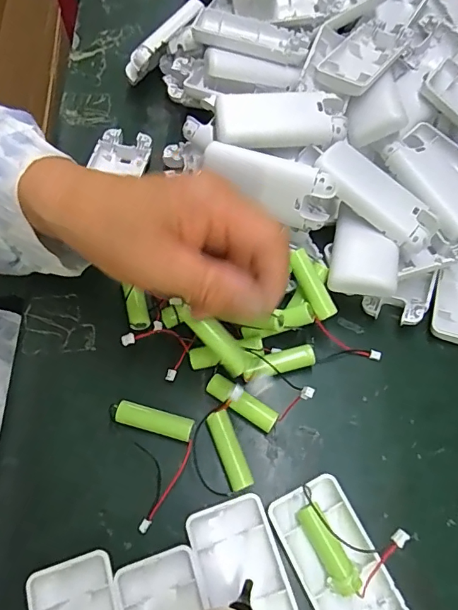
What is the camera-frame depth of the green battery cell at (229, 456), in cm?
29.0
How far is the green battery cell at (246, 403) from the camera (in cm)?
30.3
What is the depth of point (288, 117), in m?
0.329
